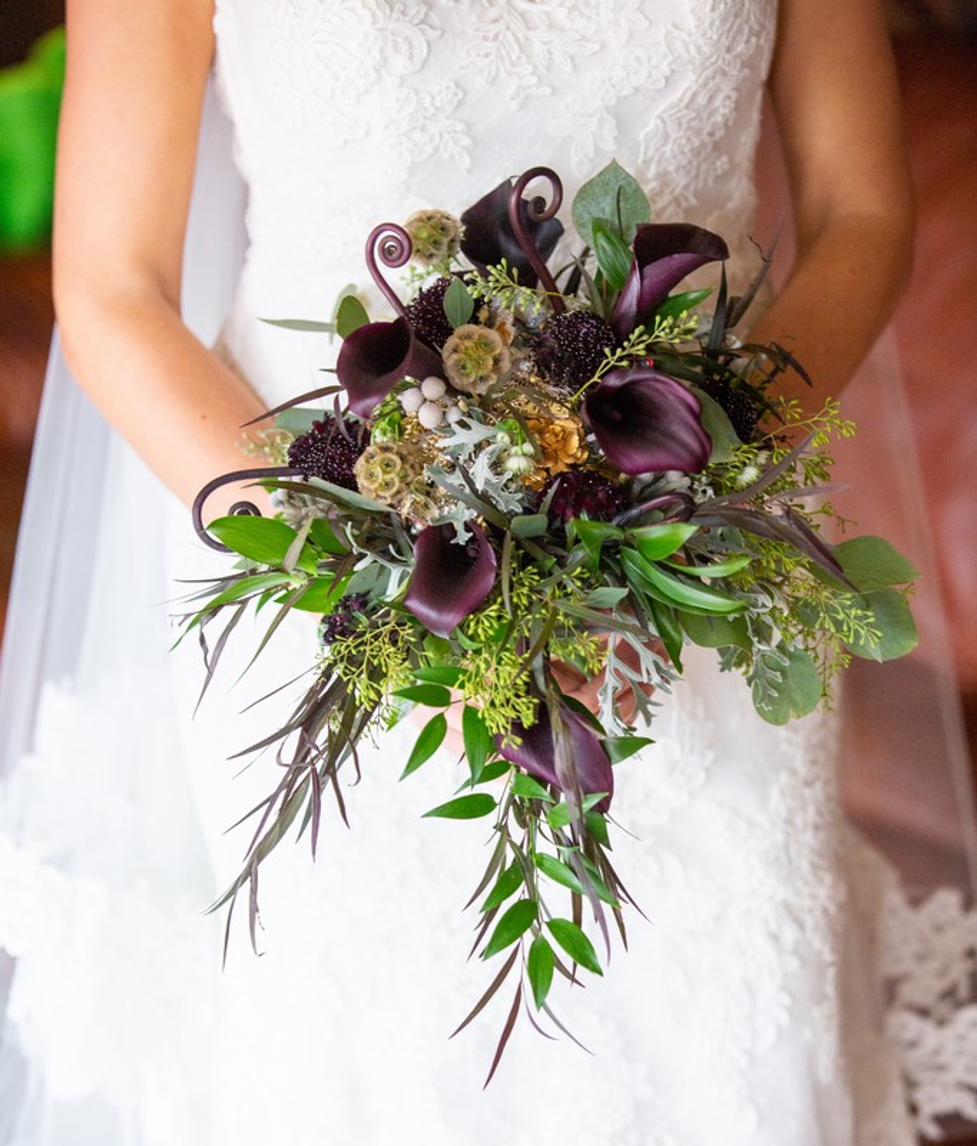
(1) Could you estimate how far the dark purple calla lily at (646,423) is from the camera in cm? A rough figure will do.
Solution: 93
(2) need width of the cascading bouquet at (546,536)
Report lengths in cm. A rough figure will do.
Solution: 42
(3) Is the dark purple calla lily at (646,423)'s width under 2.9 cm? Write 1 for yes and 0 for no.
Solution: 0
